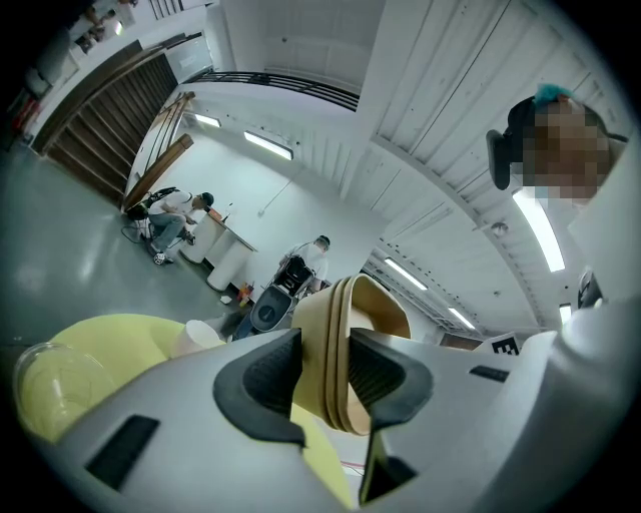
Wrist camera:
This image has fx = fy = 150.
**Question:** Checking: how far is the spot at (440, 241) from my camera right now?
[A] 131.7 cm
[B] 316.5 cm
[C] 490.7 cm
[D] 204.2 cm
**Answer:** [D] 204.2 cm

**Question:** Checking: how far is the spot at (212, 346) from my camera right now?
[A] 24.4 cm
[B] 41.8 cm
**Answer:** [A] 24.4 cm

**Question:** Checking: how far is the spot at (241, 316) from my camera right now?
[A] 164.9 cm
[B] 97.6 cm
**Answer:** [A] 164.9 cm

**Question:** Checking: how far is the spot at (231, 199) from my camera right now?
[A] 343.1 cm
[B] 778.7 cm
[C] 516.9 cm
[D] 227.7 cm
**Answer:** [D] 227.7 cm

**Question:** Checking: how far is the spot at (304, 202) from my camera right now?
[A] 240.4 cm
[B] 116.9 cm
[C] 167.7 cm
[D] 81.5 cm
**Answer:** [A] 240.4 cm

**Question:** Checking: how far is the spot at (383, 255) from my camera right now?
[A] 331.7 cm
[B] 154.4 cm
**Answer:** [A] 331.7 cm

